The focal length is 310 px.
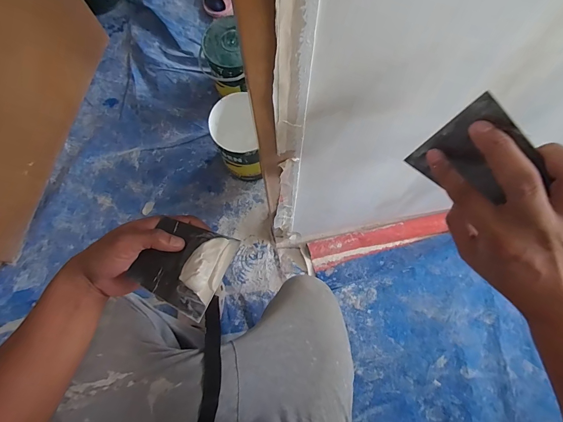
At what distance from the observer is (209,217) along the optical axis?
93.5 centimetres

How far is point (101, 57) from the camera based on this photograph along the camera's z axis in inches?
42.10

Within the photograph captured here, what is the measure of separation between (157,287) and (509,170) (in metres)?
0.336

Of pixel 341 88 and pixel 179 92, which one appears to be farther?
pixel 179 92

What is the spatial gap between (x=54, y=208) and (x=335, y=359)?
36.05 inches

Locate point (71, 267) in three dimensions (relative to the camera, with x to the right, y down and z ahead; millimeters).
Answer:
(-235, 63, 349)

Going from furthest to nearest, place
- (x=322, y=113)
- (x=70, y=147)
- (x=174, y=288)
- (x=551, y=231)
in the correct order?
1. (x=70, y=147)
2. (x=174, y=288)
3. (x=322, y=113)
4. (x=551, y=231)

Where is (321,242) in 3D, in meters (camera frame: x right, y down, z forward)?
(0.112, 0.089, 0.868)

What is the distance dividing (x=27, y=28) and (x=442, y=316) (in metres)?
1.331

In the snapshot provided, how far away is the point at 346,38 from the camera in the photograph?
0.200 metres

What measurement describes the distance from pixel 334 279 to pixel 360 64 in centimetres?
70.8

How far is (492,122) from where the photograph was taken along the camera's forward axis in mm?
226

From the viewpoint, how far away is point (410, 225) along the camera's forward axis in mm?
894

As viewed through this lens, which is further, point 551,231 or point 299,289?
point 299,289

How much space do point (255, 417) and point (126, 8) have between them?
1.327 meters

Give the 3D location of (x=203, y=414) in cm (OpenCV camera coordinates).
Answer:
(-11.1, 28.9, 44.3)

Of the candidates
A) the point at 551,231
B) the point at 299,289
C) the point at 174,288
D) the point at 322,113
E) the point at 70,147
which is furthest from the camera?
the point at 70,147

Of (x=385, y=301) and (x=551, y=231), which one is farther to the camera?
(x=385, y=301)

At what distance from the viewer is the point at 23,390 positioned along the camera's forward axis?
31.9 cm

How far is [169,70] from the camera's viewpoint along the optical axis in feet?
3.393

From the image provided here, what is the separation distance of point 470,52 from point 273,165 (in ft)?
0.678

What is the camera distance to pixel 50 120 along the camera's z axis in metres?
0.984

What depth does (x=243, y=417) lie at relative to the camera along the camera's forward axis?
474 millimetres
